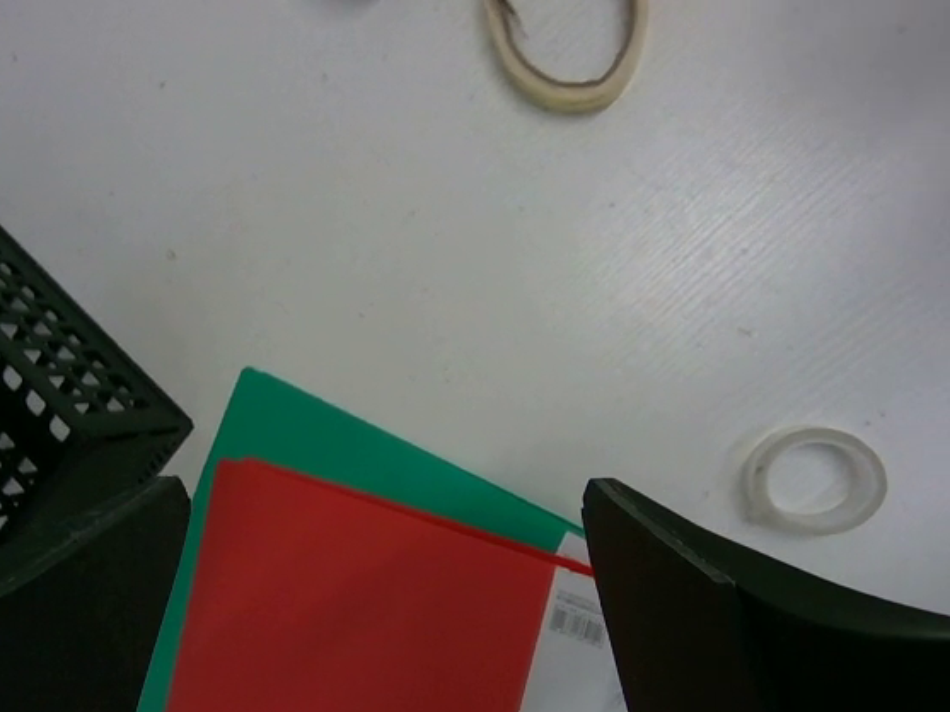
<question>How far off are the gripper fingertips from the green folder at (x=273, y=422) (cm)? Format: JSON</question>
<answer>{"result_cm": 24.0}</answer>
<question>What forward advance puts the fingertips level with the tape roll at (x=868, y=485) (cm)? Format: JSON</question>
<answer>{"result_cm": 8.0}</answer>
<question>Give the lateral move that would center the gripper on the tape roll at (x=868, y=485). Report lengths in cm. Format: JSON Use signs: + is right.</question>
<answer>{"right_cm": 21.0}</answer>
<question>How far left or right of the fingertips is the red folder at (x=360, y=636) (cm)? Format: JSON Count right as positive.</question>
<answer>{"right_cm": -2.0}</answer>
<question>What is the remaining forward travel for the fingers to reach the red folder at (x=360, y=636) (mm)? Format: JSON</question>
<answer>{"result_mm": 53}</answer>
